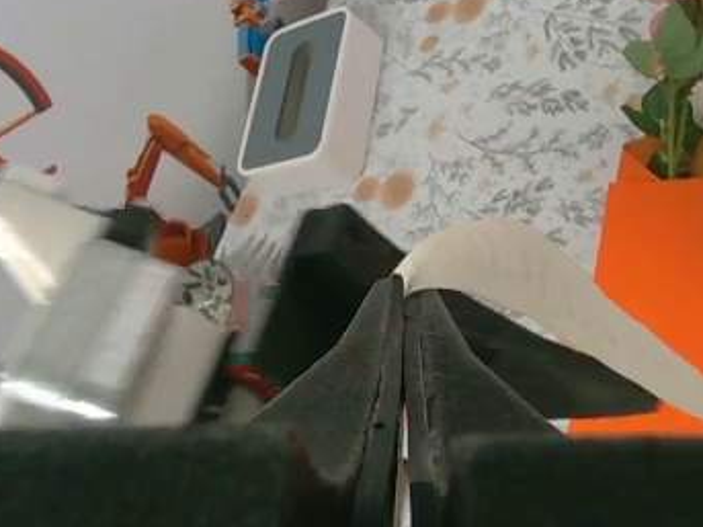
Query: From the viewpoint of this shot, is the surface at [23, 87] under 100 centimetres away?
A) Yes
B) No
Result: A)
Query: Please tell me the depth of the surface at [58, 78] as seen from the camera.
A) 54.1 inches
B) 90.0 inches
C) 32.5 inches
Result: C)
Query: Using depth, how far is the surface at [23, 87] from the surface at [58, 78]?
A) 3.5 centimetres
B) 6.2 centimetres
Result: A)
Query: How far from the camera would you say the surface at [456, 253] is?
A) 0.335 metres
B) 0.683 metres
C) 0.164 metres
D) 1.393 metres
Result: C)
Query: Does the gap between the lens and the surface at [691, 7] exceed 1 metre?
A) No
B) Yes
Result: A)
